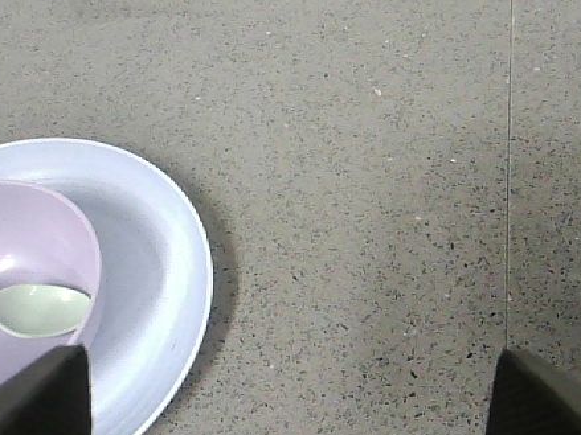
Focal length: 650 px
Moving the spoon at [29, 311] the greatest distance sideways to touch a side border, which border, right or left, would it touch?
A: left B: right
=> B: right
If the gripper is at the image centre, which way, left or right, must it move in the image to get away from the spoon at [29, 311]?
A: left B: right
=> B: right
